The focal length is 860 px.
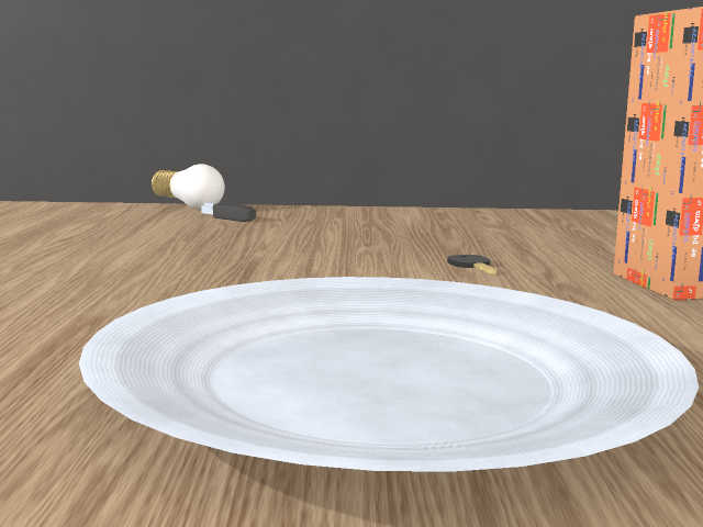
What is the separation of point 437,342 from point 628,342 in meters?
0.083

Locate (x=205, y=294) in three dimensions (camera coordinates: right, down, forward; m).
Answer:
(-0.072, 0.015, 0.418)

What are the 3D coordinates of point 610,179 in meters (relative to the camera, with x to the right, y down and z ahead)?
(0.355, -0.116, 1.197)

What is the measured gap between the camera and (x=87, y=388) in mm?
338

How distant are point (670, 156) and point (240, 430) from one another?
33.2 cm

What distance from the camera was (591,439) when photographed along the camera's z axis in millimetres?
261

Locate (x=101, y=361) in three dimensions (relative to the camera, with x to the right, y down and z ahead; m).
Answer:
(-0.094, 0.037, 0.318)

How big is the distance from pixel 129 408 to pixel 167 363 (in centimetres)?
6.8

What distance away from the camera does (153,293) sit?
0.490 metres

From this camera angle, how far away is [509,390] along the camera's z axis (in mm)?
335

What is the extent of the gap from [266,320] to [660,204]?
0.817 feet

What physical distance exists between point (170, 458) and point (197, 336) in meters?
0.104

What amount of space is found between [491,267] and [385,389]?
24.7 cm

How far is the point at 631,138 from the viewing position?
0.536 m

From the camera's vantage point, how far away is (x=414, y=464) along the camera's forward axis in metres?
0.237

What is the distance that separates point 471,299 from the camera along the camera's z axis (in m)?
0.432

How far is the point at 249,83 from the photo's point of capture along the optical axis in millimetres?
1172

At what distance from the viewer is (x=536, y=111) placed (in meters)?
1.178
